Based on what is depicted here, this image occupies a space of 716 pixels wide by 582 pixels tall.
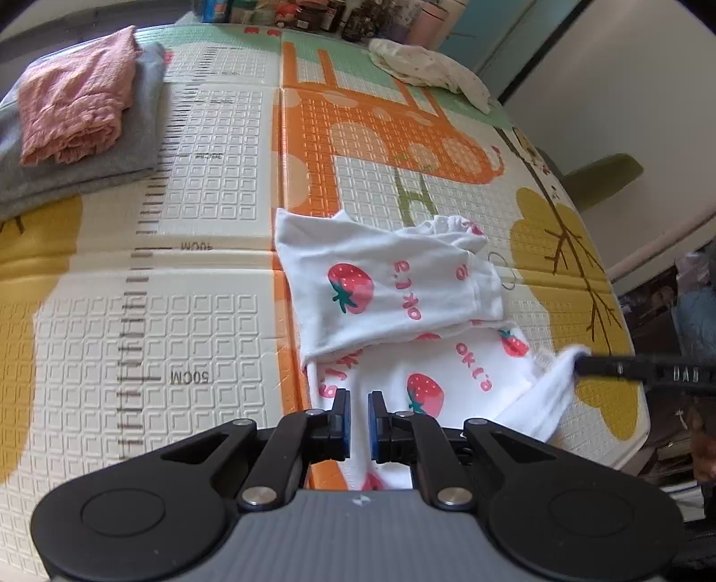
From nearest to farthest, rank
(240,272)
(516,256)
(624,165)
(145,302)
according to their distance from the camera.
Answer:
1. (145,302)
2. (240,272)
3. (516,256)
4. (624,165)

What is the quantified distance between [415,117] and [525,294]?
33.1cm

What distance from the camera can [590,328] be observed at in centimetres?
41.3

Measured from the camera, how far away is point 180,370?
0.205 m

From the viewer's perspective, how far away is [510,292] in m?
0.364

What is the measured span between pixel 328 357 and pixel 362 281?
0.066 meters

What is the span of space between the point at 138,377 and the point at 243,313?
0.304ft

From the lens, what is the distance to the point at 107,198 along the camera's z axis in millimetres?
229

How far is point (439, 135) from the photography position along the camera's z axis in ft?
1.511

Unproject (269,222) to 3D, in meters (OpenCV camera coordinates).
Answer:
(-0.079, -0.081, 0.282)

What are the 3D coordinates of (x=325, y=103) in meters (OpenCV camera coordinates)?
(-0.046, -0.289, 0.391)

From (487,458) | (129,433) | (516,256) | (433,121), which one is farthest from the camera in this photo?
(433,121)

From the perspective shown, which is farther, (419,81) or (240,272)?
(419,81)

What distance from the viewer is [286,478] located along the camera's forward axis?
0.208 ft

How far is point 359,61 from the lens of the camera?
526 mm

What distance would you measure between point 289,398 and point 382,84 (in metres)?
0.560

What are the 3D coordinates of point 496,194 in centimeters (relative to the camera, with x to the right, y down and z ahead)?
(20.5, -17.7, 44.6)

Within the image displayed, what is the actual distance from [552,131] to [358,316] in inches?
75.23

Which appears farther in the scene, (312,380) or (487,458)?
(312,380)

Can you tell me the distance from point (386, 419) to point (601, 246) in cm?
187.0

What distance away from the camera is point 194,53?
0.375 m

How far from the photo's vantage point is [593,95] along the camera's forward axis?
1147 mm

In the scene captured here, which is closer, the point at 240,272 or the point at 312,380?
the point at 312,380
